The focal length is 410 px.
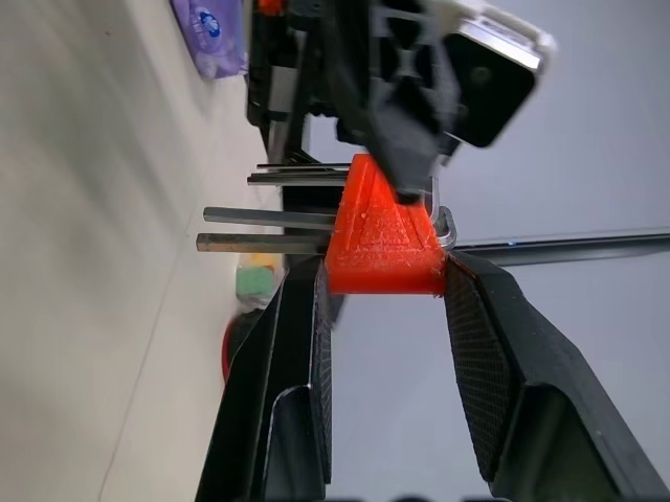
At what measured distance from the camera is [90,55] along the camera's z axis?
0.964 feet

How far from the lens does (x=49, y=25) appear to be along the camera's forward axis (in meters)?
0.260

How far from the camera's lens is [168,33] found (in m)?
0.425

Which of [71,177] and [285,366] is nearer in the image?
[285,366]

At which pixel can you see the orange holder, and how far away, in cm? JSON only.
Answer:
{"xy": [382, 236], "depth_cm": 10.7}

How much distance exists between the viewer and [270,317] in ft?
0.236

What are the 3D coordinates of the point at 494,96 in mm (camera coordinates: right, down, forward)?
(54, -51, 136)

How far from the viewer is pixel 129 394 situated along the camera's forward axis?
0.313 m

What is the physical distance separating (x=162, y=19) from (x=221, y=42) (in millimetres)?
71

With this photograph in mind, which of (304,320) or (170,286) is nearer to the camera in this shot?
(304,320)

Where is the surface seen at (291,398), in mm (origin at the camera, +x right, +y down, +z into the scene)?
(-6, 22, 61)

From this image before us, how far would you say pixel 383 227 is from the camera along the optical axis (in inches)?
4.30

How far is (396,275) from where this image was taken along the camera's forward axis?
0.098m

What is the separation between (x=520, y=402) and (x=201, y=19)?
504mm

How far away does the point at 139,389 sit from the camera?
0.328 meters

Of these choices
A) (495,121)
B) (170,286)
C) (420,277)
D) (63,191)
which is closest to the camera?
(420,277)

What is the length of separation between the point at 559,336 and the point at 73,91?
0.319 metres

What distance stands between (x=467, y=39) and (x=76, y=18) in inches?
11.38
